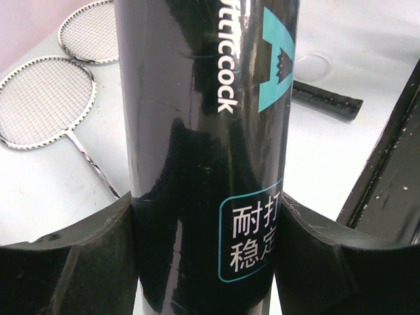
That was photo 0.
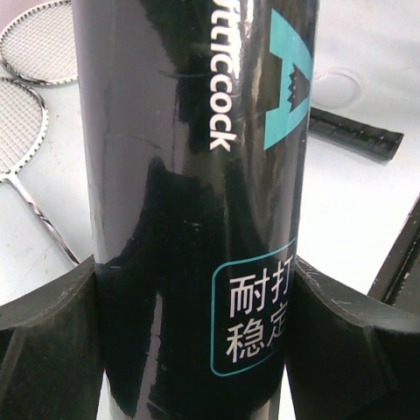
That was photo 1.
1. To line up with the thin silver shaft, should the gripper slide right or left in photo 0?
left
